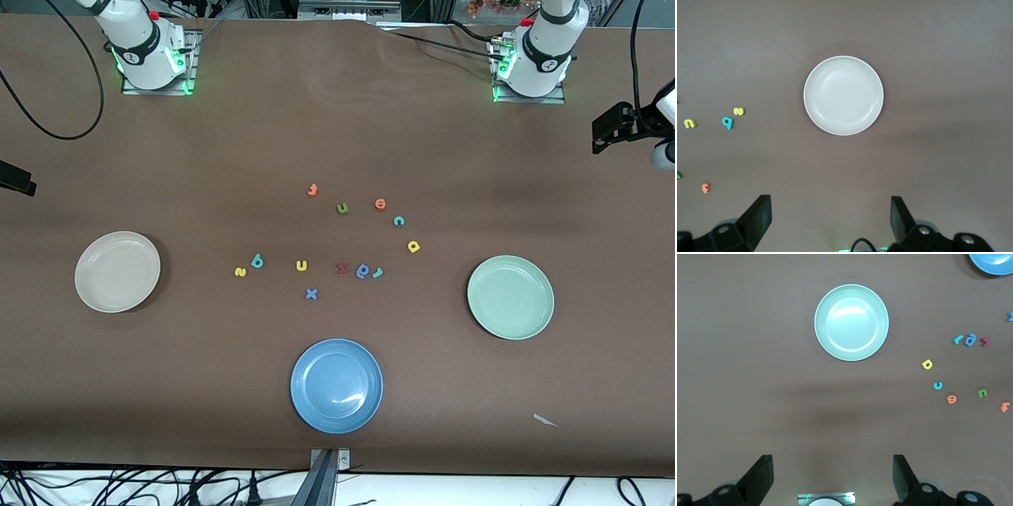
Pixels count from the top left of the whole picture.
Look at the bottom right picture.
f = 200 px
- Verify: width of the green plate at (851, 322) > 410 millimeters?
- no
